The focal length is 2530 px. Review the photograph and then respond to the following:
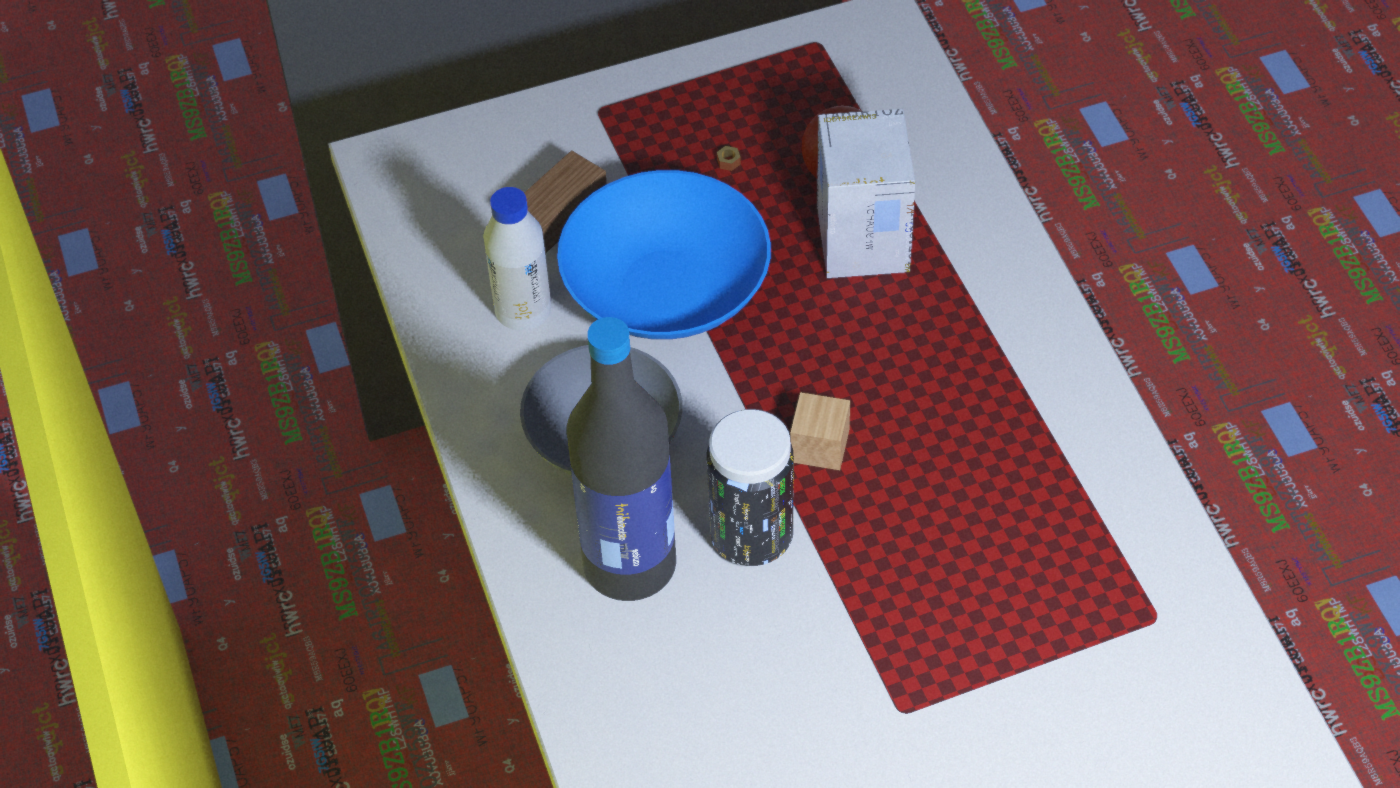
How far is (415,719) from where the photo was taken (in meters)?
2.790

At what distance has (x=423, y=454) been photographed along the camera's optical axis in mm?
3002

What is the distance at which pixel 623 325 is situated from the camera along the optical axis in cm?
181.1

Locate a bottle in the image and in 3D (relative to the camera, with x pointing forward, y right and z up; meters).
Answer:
(621,474), at (1.883, -0.058, -0.060)

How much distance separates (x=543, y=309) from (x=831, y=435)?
29.1cm

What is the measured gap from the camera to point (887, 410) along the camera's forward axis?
6.984 feet

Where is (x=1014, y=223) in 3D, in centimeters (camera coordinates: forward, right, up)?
(224.9, 27.9, 15.1)

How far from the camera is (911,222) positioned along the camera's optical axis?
85.12 inches

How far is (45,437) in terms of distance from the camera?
5.792ft

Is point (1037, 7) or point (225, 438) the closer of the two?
point (225, 438)

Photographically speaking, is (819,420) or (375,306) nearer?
(819,420)

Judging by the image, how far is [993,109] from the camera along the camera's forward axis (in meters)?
3.303

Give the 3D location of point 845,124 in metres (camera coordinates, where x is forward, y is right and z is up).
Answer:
(2.159, 0.124, 0.230)

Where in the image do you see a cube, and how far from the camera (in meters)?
(820,430), 2.067 meters

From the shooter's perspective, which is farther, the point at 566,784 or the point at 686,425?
the point at 686,425

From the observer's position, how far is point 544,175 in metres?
2.251

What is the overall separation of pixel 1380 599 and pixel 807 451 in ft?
3.400

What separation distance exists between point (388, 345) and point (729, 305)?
0.804 meters

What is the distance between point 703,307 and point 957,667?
411 millimetres
